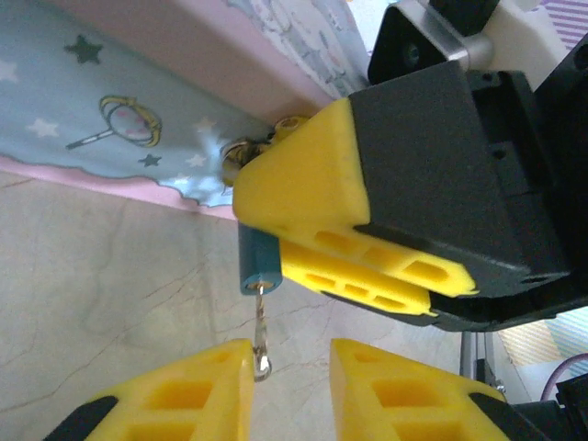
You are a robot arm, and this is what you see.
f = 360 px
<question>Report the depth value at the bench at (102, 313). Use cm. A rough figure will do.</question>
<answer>Close to 11 cm.</answer>
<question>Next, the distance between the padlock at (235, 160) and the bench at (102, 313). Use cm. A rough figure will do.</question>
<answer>Best guess: 6 cm.</answer>
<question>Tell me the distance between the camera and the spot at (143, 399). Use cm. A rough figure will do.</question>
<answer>The camera is 6 cm from the spot at (143, 399).</answer>
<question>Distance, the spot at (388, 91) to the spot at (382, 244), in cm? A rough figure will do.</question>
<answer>Looks like 4 cm.</answer>
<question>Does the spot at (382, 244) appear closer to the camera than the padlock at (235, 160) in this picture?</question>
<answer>yes</answer>
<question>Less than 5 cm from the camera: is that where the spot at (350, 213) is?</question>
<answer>no</answer>
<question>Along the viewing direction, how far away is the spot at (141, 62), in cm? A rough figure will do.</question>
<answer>Roughly 8 cm.</answer>
